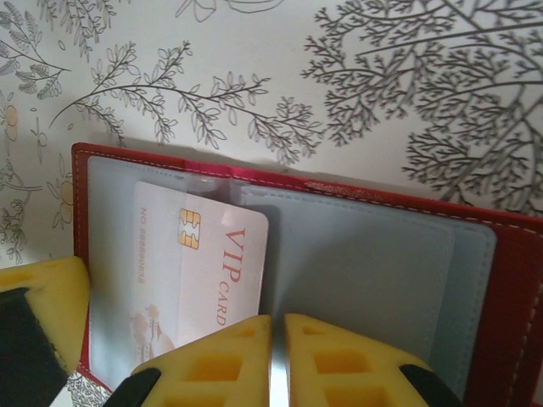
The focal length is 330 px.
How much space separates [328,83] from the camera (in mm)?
87

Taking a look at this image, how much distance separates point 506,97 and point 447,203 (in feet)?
0.082

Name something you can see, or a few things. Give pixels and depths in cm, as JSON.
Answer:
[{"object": "card holder", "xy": [365, 254], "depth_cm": 8.3}, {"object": "open holder", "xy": [475, 280], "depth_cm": 7.2}]

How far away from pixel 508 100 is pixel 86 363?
18.6cm

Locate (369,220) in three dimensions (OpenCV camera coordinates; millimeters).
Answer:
(24, 4, 82)

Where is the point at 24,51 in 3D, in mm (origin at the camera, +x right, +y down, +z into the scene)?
(-117, -71, 153)

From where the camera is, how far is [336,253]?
3.43 inches

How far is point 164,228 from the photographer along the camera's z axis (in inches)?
4.51

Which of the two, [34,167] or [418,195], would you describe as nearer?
[418,195]

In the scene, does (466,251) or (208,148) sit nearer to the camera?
(466,251)

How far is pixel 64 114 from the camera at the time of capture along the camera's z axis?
0.144 meters

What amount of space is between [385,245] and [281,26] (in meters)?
0.065

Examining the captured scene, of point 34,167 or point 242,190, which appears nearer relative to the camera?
point 242,190

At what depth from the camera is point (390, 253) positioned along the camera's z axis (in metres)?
0.080

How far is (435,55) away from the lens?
0.074 m

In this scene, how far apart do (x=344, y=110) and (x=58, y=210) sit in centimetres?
14.1

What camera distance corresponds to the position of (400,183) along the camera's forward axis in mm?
81

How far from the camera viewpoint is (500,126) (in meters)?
0.070
